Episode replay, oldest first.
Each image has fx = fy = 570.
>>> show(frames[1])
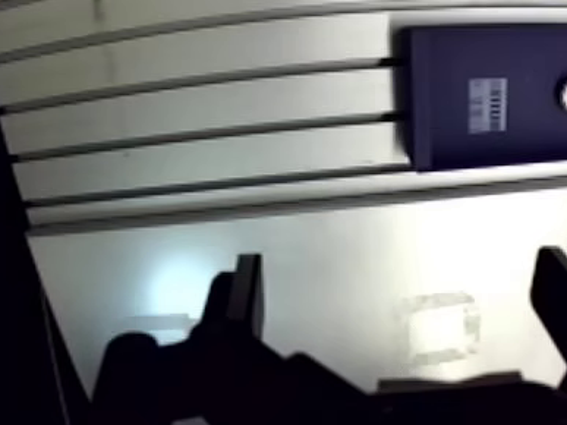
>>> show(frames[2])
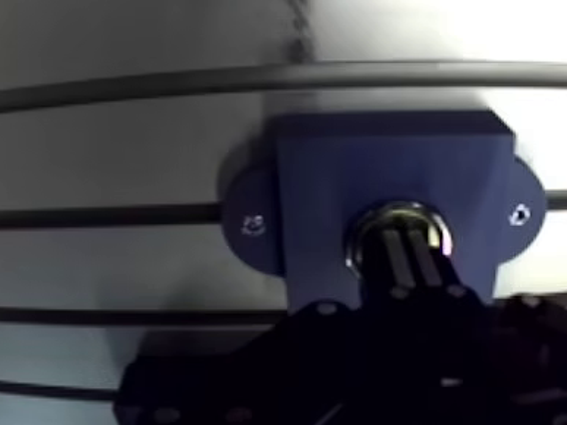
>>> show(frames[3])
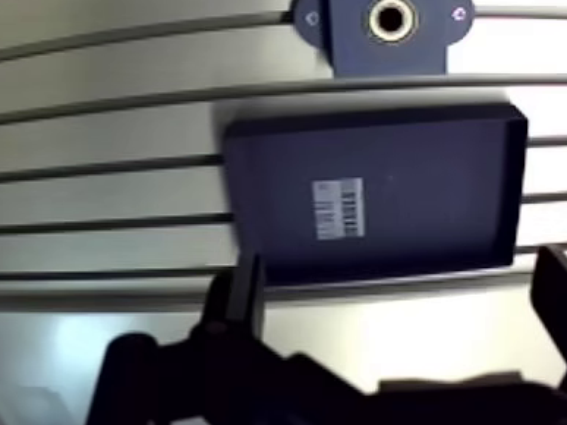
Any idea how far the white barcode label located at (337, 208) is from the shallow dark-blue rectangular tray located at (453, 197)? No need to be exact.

9 centimeters

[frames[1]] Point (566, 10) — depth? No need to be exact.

44 centimeters

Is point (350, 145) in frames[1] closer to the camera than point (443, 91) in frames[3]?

No

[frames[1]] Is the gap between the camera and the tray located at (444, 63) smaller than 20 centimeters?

No

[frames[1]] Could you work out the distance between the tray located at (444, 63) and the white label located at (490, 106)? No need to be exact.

6 centimeters

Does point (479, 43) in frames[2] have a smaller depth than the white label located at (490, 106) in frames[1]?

Yes

